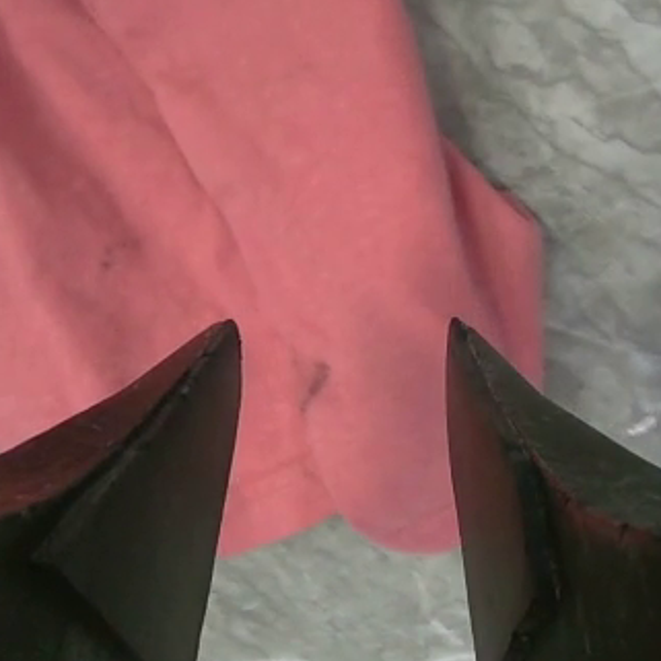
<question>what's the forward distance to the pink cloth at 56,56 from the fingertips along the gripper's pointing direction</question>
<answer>About 4.6 inches.</answer>
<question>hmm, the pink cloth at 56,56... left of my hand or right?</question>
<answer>left</answer>
